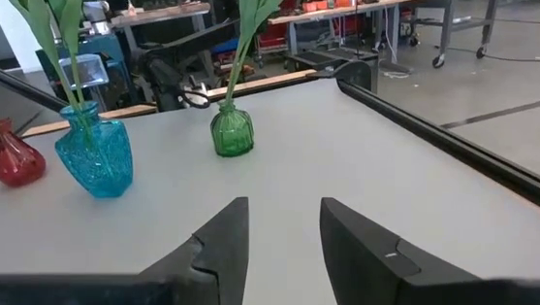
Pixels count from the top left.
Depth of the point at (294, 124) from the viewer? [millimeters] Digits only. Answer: 553
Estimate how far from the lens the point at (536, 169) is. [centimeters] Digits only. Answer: 173.6
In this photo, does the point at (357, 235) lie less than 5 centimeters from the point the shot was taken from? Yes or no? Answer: no
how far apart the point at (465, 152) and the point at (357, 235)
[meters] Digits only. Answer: 0.390
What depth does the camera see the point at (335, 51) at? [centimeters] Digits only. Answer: 246.8
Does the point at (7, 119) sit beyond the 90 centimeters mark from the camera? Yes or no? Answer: no
